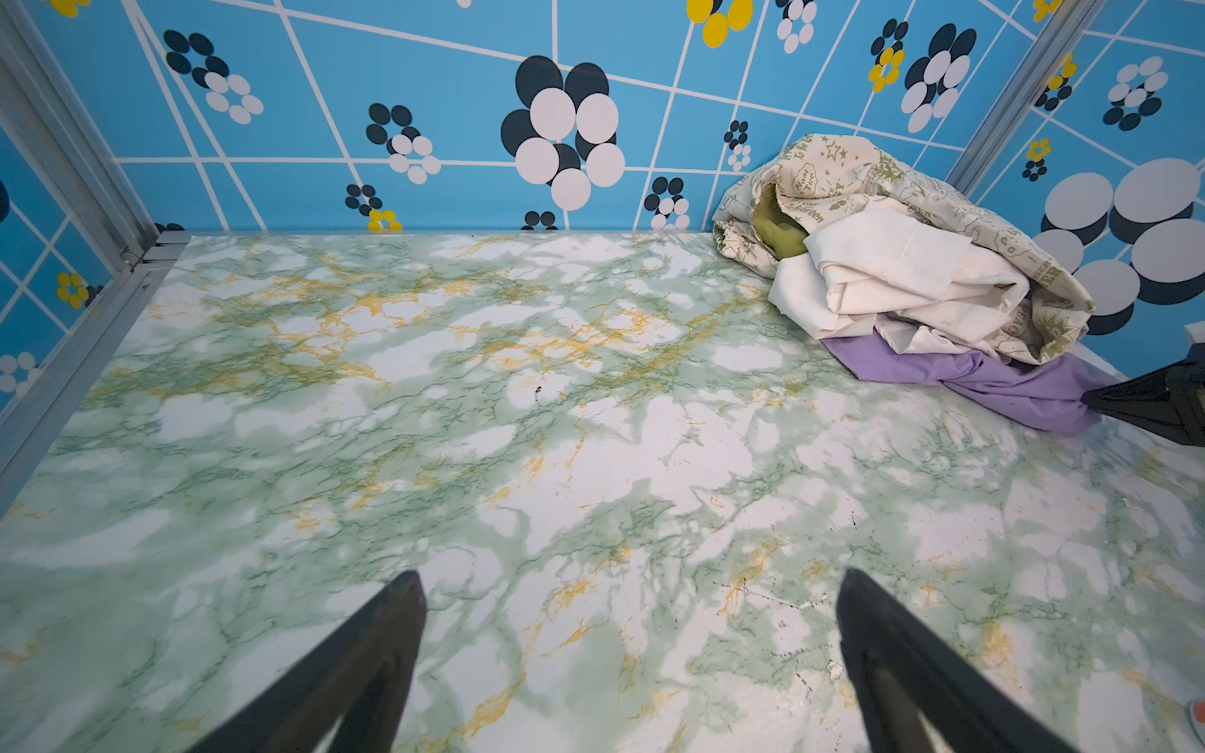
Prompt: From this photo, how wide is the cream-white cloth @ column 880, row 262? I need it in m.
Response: 0.146 metres

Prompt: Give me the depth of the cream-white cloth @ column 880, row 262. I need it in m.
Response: 0.494 metres

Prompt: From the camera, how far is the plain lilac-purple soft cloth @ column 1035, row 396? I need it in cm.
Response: 45.3 centimetres

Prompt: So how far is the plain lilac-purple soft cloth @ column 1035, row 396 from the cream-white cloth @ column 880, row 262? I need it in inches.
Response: 8.1 inches

